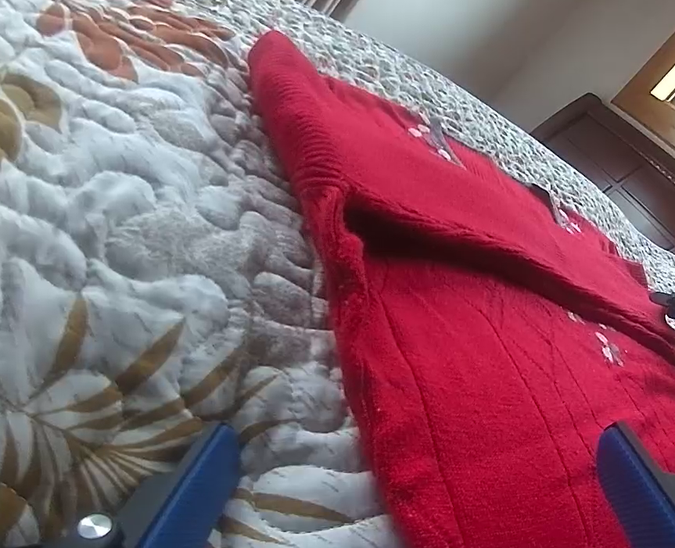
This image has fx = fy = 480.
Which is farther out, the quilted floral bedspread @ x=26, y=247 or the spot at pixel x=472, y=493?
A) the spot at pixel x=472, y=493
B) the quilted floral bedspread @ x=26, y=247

A

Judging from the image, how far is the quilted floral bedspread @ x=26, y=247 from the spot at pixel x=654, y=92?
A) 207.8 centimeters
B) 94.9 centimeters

A

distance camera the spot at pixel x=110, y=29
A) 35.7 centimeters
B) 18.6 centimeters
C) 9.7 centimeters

B

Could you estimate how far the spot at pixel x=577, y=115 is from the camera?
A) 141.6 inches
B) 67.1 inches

B

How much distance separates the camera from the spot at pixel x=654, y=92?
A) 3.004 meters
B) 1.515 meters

B

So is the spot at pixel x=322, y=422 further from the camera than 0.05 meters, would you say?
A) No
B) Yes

B

